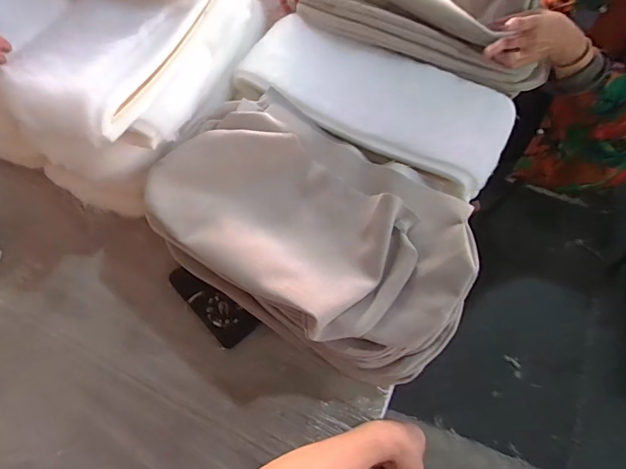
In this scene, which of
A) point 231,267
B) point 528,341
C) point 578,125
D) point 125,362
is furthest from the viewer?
point 528,341

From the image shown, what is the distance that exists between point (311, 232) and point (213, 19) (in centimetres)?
37.4

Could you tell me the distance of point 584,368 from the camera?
1345mm

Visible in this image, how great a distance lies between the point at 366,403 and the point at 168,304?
1.164 feet

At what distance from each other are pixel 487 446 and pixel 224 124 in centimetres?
120.6

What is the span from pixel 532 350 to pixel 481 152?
3.158ft

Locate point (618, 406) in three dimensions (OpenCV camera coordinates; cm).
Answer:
(89.0, 50.4, 130.5)

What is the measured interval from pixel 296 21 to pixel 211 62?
0.20 m

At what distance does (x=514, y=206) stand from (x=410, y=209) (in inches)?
41.83

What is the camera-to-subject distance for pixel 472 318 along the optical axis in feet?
4.71

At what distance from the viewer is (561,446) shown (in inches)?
52.86

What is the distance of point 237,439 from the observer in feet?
1.99

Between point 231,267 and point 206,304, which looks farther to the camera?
point 206,304

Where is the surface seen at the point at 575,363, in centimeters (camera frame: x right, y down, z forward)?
(79.8, 39.7, 135.4)

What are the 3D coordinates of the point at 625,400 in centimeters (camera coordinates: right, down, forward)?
(90.5, 48.4, 130.0)

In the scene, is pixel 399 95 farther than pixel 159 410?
Yes

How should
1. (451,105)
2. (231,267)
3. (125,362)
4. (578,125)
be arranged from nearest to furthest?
(231,267) < (125,362) < (451,105) < (578,125)

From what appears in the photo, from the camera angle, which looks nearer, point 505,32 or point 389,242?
point 389,242

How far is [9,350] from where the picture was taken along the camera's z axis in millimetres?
631

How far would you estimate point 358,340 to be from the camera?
22.36 inches

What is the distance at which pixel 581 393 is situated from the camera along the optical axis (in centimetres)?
134.1

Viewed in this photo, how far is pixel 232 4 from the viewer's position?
0.69 meters

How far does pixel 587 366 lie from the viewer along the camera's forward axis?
1343mm
